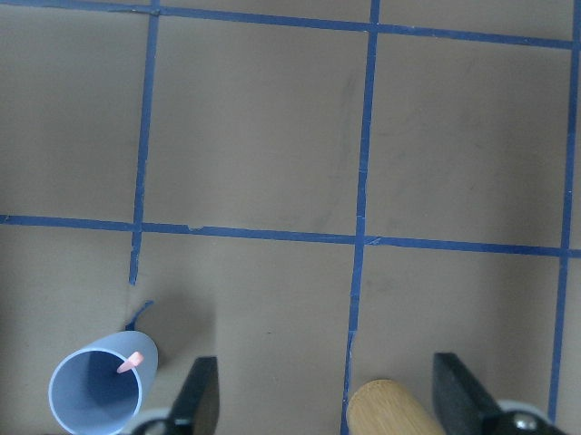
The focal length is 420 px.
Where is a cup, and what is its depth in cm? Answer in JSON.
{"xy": [93, 399], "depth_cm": 40.7}
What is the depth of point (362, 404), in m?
0.433
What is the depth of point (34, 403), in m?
0.460
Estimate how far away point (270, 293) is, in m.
0.468
